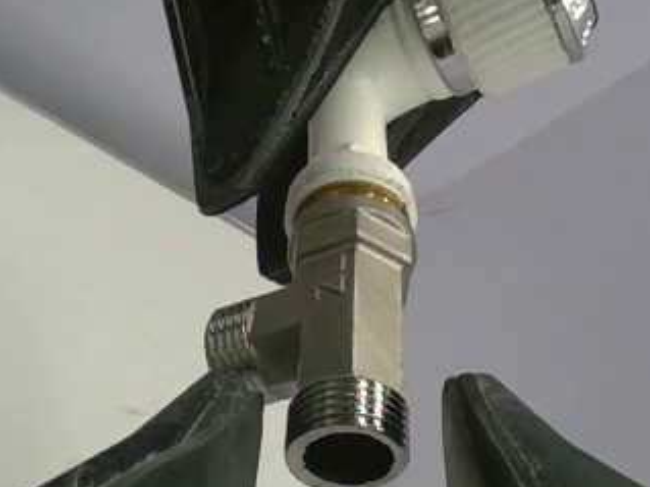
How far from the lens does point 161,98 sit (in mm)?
875

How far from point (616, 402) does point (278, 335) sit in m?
0.680

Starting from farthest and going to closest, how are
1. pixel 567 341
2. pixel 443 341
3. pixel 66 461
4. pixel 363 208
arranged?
pixel 443 341 → pixel 567 341 → pixel 66 461 → pixel 363 208

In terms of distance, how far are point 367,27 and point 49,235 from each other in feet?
1.951

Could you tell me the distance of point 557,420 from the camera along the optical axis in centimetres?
80.6

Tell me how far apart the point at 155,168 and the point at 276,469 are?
344 mm

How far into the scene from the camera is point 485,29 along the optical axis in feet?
0.675

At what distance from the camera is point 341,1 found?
0.683 feet

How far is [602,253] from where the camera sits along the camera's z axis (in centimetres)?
84.3

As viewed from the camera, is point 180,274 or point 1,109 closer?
point 1,109

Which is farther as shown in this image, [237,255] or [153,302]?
[237,255]

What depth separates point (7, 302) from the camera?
2.249ft

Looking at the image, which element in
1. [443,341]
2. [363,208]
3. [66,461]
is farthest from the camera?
[443,341]

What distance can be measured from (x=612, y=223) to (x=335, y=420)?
764 millimetres

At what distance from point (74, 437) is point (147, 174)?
0.341 m

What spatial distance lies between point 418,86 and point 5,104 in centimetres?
65.3

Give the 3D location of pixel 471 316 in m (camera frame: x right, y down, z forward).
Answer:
(0.156, 0.078, 0.922)

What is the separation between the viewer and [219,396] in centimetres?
12.5

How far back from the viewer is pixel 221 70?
8.80 inches

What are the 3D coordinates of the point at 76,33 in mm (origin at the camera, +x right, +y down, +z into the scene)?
(-222, -187, 805)

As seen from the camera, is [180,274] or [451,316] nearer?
[180,274]

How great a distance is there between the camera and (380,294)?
161mm

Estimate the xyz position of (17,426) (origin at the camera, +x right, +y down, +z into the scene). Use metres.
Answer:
(-0.222, 0.133, 0.640)
